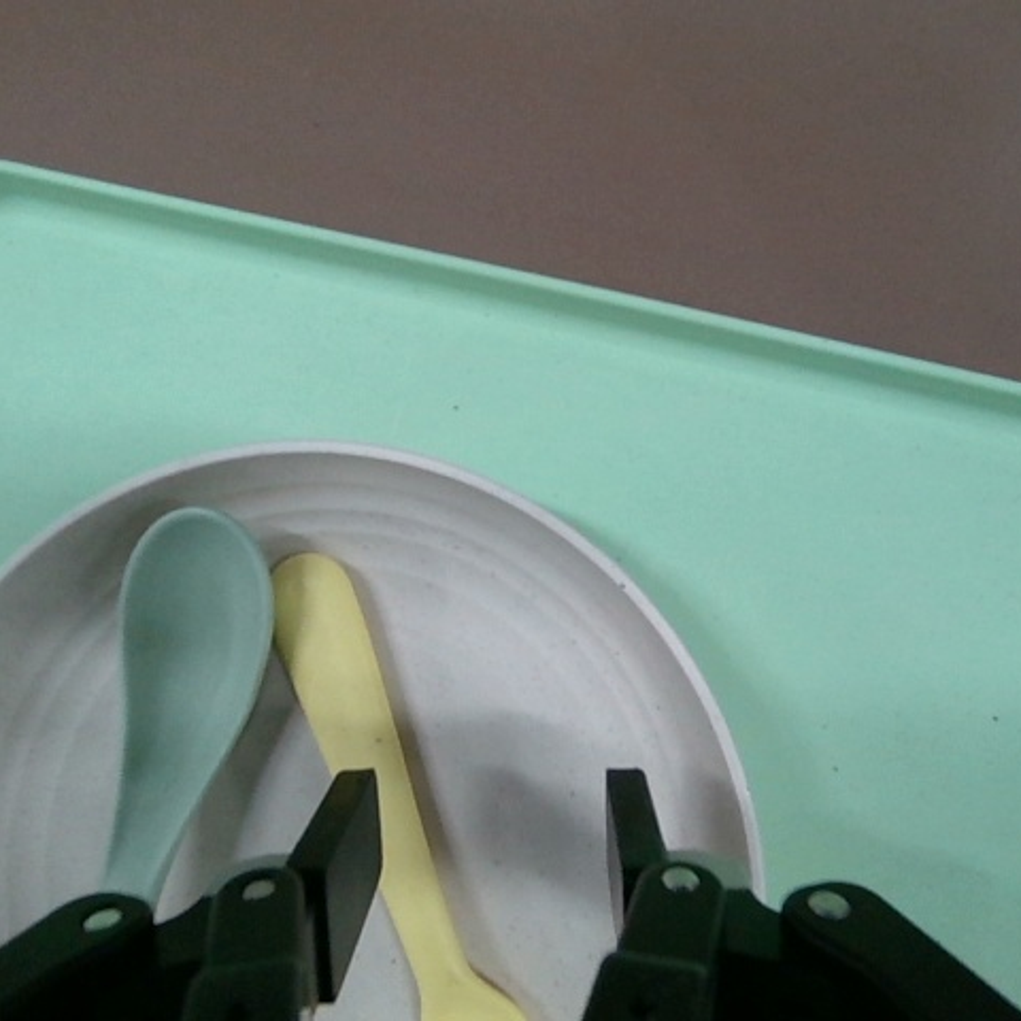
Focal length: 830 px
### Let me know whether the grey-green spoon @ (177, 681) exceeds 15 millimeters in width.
Yes

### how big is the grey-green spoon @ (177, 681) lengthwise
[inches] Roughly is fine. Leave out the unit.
3

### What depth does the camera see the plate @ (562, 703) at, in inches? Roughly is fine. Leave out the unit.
8

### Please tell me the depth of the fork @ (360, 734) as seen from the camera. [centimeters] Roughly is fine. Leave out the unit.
19

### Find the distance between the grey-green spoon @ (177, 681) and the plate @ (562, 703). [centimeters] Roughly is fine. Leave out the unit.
9

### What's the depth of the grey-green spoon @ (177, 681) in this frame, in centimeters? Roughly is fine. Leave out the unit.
19

